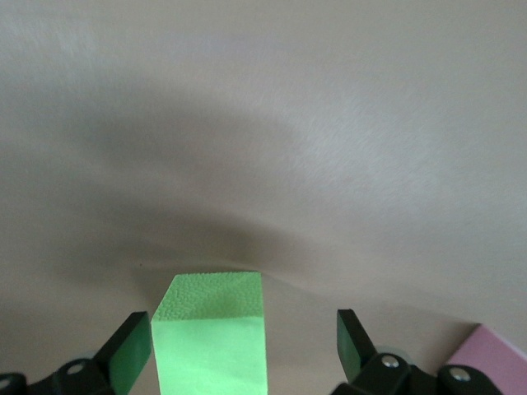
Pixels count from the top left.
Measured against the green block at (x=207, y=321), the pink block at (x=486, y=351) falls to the right in the image.
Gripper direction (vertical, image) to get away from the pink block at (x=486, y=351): up.
